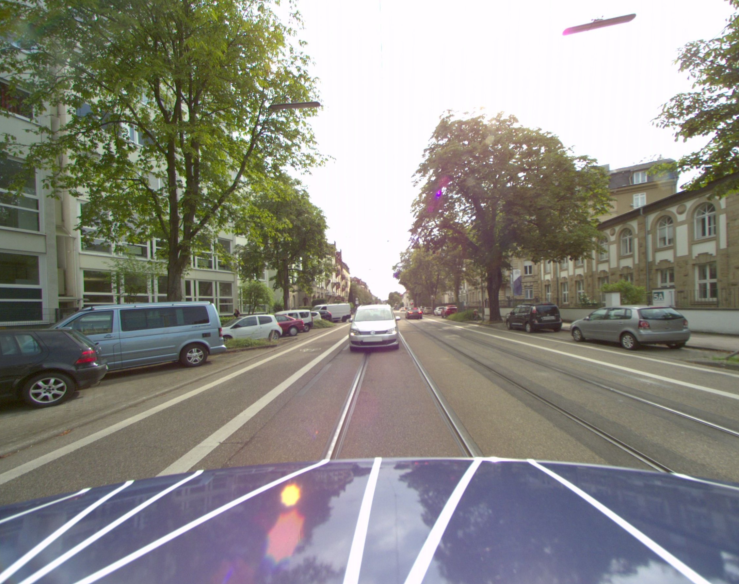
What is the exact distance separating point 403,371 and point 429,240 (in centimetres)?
2187

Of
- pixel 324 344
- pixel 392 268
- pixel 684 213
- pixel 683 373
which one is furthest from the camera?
pixel 392 268

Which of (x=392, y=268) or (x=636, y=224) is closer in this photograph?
(x=636, y=224)

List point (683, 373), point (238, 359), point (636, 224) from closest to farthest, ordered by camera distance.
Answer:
point (683, 373)
point (238, 359)
point (636, 224)

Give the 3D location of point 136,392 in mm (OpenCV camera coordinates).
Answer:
(-5213, 2259, 6725)

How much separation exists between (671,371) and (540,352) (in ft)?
10.5

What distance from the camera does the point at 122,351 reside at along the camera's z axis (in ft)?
25.6

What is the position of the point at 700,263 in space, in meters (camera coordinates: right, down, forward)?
(19.61, -1.68, 17.08)

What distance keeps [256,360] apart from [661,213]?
26.5m

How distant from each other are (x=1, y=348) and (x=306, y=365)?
592 centimetres

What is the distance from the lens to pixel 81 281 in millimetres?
16886

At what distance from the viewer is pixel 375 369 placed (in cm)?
785

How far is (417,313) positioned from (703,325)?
82.8 feet

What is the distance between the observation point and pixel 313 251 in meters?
24.0

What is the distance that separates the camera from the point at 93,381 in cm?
587

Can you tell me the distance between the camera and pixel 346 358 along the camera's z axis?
995 cm

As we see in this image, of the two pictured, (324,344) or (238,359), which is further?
(324,344)

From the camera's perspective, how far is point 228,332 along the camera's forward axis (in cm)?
1406

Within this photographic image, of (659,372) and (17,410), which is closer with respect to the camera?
(17,410)

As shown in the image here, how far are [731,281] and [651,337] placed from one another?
42.6ft

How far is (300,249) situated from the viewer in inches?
1061

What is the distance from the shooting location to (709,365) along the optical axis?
7188 mm

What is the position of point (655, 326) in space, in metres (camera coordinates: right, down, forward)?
(8.75, 1.05, 8.74)
